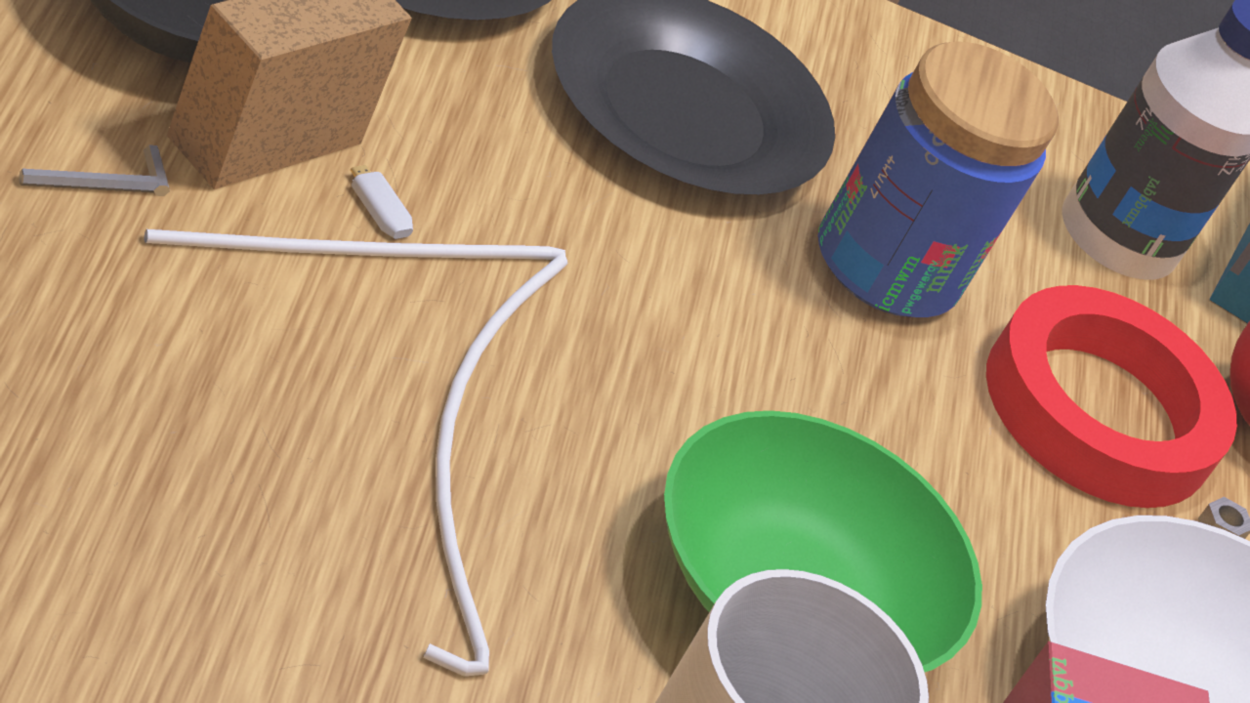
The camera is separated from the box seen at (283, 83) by 4 ft.
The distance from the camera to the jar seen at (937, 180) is 4 ft.
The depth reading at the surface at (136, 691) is 3 ft.
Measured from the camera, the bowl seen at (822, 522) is 4 ft away.
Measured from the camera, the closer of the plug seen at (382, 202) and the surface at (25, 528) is the surface at (25, 528).
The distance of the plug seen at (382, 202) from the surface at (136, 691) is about 1 ft.
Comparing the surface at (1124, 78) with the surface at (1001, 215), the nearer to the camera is the surface at (1001, 215).
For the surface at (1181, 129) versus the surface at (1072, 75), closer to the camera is the surface at (1181, 129).
